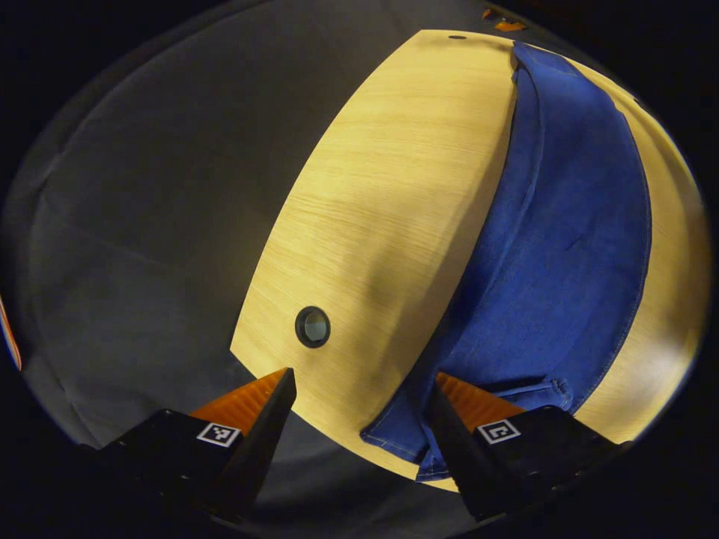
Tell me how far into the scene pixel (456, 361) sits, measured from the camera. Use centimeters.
18.4

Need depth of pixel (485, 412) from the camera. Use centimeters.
8.1

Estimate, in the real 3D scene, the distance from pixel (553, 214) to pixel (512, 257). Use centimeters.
7.0

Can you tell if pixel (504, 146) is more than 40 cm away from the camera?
no

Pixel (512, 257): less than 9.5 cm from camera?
no

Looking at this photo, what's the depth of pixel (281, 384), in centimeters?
12.0

